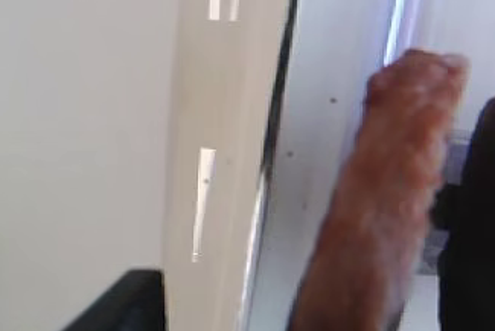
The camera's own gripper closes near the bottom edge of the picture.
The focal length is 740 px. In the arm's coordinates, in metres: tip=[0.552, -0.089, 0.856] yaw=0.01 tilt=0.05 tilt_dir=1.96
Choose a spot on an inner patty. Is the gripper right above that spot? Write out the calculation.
Inner patty: pixel (348, 311)
Where the gripper would land: (303, 317)
Error right in the image ≈ 0.005 m
Error up in the image ≈ 0.014 m
Image right, in the arm's axes = (cos(yaw), sin(yaw)) = (cos(0.01), sin(0.01)) = (1.000, 0.010)
Image up, in the arm's axes = (-sin(yaw), cos(yaw)) = (-0.010, 1.000)
Move = error right · image right + error up · image up = 0.005 · (1.000, 0.010) + 0.014 · (-0.010, 1.000) = (0.005, 0.014) m
New position = tip + move = (0.552, -0.089) + (0.005, 0.014) = (0.557, -0.075) m
Length of the move = √(0.005² + 0.014²) = 0.015 m
Lined up (within 0.02 m)? 0.015 < 0.02, so yes
